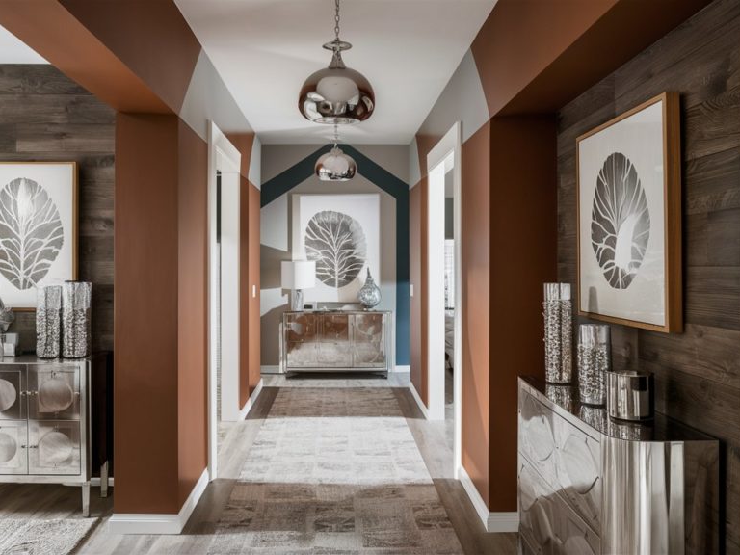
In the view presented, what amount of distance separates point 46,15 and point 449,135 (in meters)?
2.75

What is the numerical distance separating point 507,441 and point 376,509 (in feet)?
2.66

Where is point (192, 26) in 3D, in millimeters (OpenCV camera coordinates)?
(-935, -1319, 3187)

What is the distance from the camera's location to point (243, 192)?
5.54m

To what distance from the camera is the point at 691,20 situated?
195cm

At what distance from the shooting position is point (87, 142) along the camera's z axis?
3.59 m

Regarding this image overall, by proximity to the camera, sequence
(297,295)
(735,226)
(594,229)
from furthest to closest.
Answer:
(297,295) → (594,229) → (735,226)

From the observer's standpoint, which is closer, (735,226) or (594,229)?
(735,226)

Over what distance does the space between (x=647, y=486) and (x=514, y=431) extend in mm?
1487

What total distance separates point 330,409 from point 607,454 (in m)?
4.00

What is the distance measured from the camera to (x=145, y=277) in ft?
9.89

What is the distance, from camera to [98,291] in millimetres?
3590

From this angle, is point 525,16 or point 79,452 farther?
point 79,452

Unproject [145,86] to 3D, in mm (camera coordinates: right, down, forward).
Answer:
(-949, -807, 2546)

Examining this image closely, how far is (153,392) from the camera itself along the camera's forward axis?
3.02m

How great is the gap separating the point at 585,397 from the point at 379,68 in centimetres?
263

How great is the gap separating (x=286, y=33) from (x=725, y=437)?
276 cm

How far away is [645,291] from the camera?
2163 mm

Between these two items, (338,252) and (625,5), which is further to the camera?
(338,252)

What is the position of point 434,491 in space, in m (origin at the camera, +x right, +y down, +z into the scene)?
(0.37, 1.27, 3.66)

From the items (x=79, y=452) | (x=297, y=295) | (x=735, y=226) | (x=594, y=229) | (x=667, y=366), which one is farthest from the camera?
(x=297, y=295)

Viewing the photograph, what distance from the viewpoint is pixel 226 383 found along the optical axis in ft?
16.9

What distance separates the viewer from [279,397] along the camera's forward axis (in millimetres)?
6046
